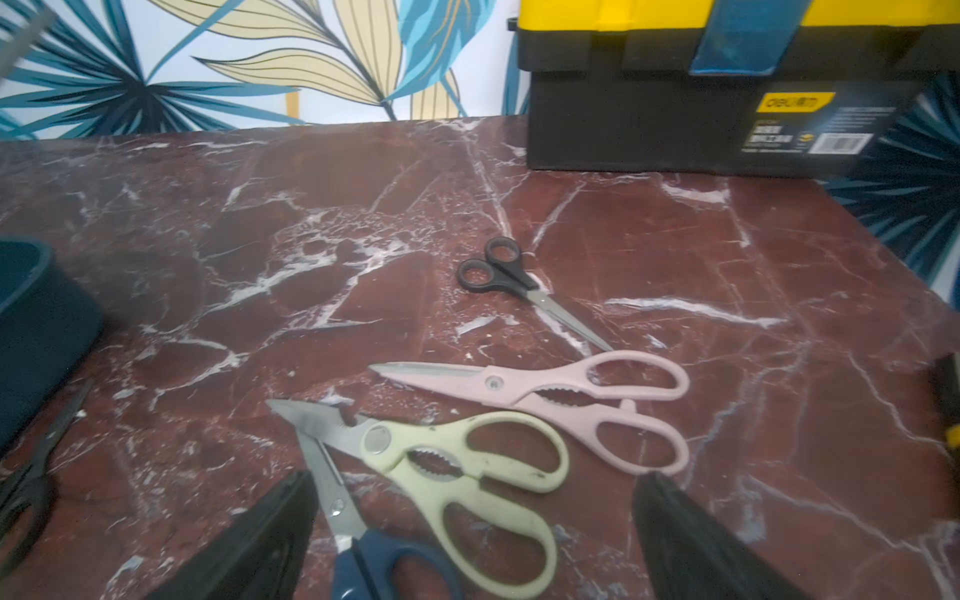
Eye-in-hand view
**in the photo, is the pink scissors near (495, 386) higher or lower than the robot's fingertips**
higher

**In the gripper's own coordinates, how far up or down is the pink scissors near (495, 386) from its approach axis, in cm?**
6 cm down

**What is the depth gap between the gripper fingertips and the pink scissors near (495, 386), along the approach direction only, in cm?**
about 11 cm

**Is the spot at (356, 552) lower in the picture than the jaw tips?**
yes

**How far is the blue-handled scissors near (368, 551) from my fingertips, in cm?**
about 12 cm

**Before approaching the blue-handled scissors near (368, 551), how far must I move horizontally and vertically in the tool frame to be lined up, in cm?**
5 cm to the left and 10 cm down

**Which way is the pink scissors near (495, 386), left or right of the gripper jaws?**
right

